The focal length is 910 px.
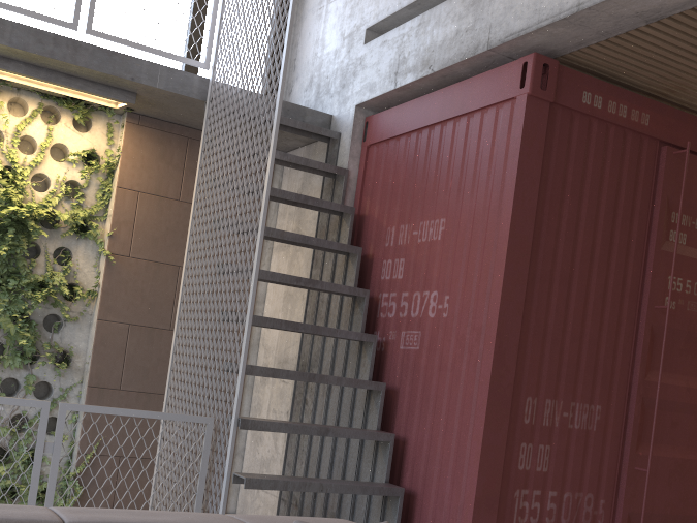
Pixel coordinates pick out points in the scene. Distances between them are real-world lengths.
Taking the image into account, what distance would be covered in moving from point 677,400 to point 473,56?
238 centimetres

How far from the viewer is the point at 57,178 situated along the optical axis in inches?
274

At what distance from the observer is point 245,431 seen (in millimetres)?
7343

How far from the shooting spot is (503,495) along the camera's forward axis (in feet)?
15.7

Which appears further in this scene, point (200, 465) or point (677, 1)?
point (200, 465)

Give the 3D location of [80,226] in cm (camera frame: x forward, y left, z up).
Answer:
(701, 202, 25)

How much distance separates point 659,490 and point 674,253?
142cm

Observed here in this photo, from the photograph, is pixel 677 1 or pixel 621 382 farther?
pixel 621 382

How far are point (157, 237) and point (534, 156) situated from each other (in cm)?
330

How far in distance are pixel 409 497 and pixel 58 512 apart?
278cm

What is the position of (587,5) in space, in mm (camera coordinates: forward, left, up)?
(4457, -1156, 1229)

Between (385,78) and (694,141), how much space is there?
6.75 ft

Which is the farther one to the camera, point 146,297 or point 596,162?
point 146,297

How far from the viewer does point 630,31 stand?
4.65m

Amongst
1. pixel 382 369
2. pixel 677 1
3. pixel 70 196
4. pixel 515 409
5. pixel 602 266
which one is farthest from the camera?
pixel 70 196

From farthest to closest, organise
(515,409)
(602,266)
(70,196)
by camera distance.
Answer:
(70,196)
(602,266)
(515,409)

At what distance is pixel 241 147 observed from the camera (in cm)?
560

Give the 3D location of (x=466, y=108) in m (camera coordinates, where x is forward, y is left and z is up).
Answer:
(5.45, -0.70, 0.90)

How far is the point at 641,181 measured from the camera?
17.5 ft

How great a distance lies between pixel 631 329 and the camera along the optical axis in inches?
207

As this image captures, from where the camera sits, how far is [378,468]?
17.8 ft

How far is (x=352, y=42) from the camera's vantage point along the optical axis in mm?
6833

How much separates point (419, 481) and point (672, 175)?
2.37 meters
